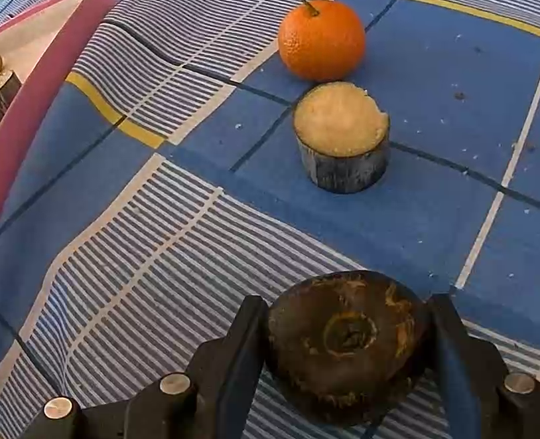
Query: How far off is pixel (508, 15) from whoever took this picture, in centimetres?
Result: Roughly 17.5 centimetres.
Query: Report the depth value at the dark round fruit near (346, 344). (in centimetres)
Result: Roughly 9.7 centimetres.
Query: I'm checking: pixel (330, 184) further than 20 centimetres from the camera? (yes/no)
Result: No.
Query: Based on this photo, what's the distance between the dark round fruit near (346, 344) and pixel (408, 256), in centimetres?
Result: Roughly 4.4 centimetres.
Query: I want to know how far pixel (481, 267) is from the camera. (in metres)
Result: Roughly 0.117 metres.
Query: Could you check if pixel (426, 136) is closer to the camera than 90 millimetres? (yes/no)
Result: No.
